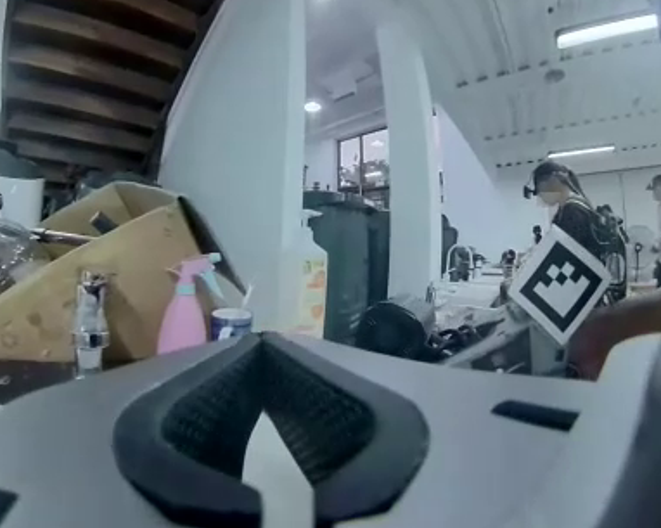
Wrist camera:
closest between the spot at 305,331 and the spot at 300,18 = the spot at 305,331
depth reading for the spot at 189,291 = 14.9 inches
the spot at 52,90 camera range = 33.9 inches
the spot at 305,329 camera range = 22.2 inches
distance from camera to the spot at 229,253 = 43.7 inches
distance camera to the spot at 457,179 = 195.2 inches
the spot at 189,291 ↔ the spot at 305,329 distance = 10.5 inches
